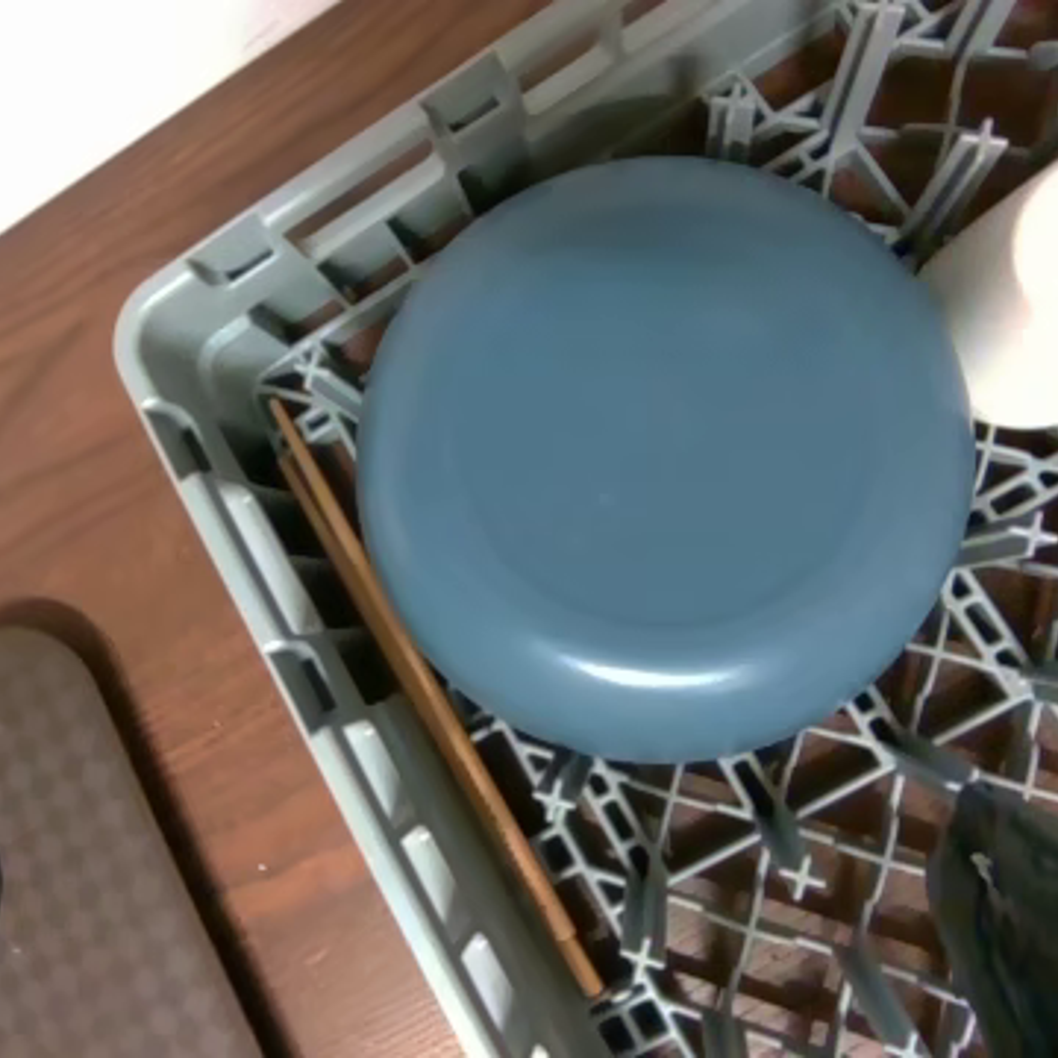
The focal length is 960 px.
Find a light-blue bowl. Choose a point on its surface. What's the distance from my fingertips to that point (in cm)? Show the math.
Where the fingertips would meet: pixel (447, 875), depth ≈ 9.5 cm
Light-blue bowl: pixel (671, 442), depth ≈ 27.1 cm
Forward = object depth - fingertip depth = 27.1 - 9.5 = 17.6 cm
Right of the fingertips ≈ 6.3 cm
Down from the fingertips ≈ -5.8 cm
Distance = sqrt(forward^2 + right^2 + down^2) = sqrt(17.6^2 + 6.3^2 + (-5.8)^2) = 19.6 cm
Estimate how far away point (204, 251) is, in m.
0.33
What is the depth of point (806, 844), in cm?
34.9
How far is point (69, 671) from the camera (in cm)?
42.7
